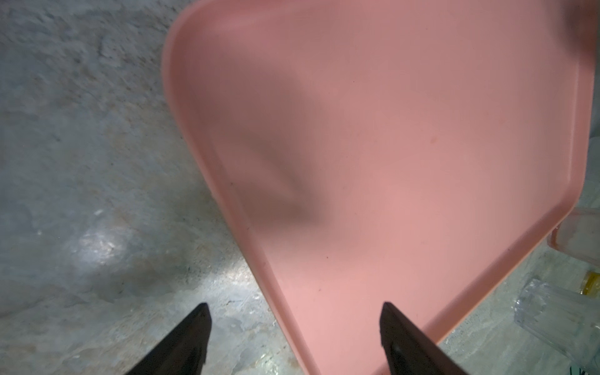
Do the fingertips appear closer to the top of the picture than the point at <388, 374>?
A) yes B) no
A)
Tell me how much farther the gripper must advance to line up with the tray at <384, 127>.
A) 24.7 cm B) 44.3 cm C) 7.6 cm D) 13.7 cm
C)
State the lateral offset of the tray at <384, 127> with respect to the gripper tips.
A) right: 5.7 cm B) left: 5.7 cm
A)
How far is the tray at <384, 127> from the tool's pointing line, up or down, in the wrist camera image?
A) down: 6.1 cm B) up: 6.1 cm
B)
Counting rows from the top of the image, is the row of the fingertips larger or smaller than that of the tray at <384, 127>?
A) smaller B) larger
B)
